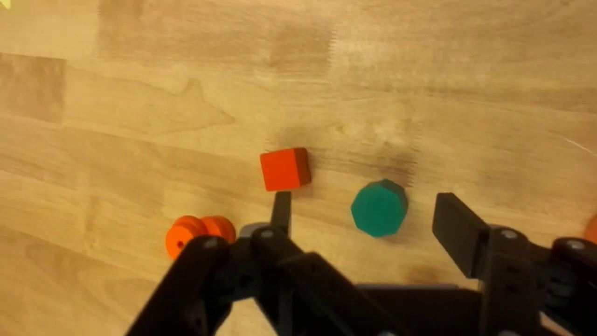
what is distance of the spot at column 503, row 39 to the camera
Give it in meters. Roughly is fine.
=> Approx. 0.24m
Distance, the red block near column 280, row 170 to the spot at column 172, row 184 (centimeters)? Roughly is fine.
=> Approx. 14cm
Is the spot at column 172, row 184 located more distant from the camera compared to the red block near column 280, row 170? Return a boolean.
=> True
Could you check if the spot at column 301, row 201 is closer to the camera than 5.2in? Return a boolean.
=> False
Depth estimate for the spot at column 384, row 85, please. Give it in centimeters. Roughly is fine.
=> Approx. 28cm
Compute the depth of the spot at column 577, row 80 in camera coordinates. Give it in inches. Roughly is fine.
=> Approx. 9in
